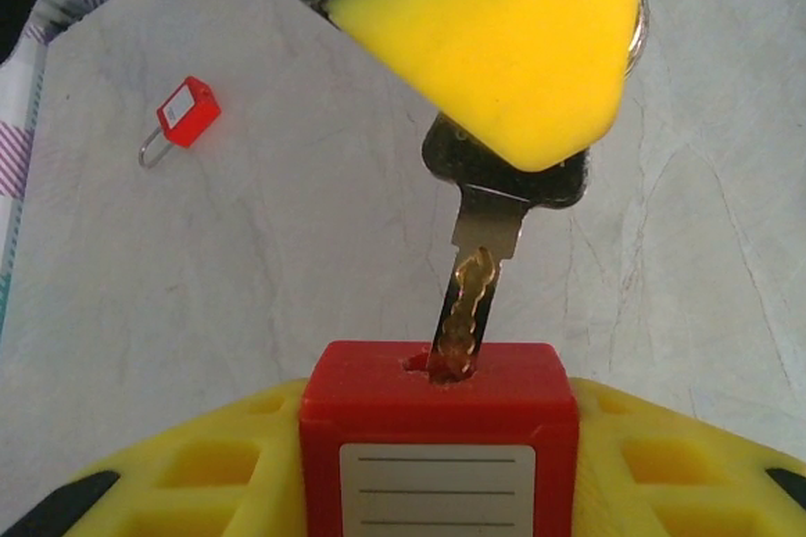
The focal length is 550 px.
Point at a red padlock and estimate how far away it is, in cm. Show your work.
Location: (189, 110)
Endpoints: (158, 110), (192, 142)
Size in pixels = √((192 − 158)² + (142 − 110)²) = 47 px
Actual size ≈ 4.0 cm
Distance = focal length × actual size / size in pixels = 550 × 4.0 / 47 = 46.8 cm
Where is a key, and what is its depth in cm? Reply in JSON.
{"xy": [497, 192], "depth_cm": 7.8}
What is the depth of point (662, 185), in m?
0.26
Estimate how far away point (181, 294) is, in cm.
40.6
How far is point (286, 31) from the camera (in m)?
0.44
